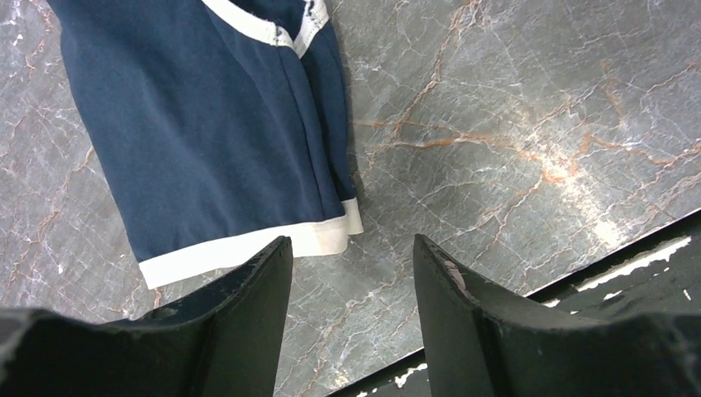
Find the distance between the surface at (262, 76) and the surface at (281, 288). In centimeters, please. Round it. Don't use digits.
nine centimetres

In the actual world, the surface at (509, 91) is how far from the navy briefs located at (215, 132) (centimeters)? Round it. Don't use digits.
fourteen centimetres

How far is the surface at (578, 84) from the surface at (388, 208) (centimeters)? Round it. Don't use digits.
ten centimetres

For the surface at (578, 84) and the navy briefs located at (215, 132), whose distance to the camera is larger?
the navy briefs located at (215, 132)

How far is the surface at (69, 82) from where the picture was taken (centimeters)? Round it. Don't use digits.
twenty-two centimetres

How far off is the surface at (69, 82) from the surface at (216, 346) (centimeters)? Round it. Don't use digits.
twenty-three centimetres

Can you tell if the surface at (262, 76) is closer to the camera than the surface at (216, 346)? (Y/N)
N

